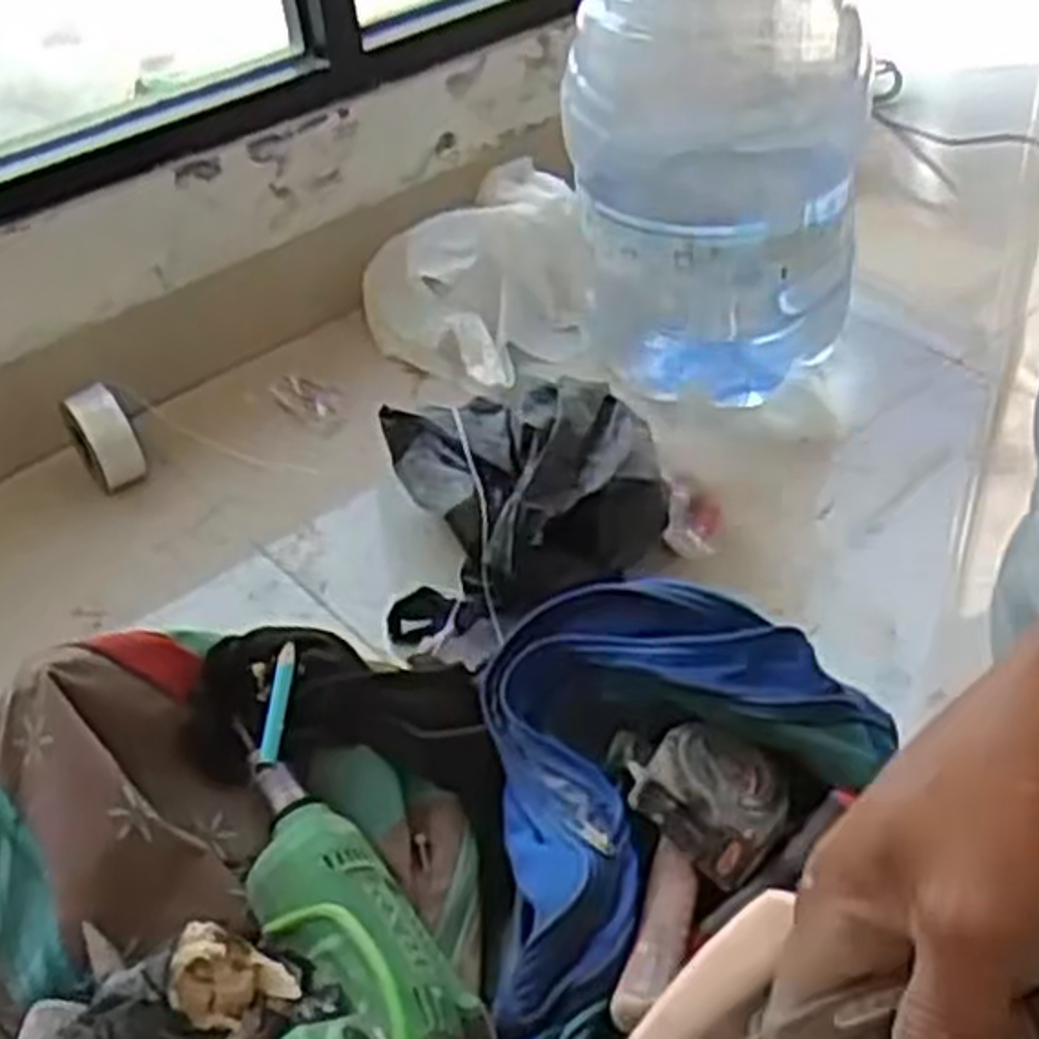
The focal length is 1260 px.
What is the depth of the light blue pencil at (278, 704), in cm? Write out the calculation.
Opposite edges: (289, 642), (266, 766)
Real size across the line of sight ≈ 7.1 cm
Size in pixels = √((289 − 266)² + (766 − 642)²) = 126 px
Depth = focal length × real size / size in pixels = 1260 × 7.1 / 126 = 71.0 cm
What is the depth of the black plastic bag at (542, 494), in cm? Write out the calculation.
Opposite edges: (402, 487), (670, 487)
Real size across the line of sight ≈ 20.2 cm
Size in pixels = 670 − 402 = 268 px
Depth = focal length × real size / size in pixels = 1260 × 20.2 / 268 = 95.0 cm
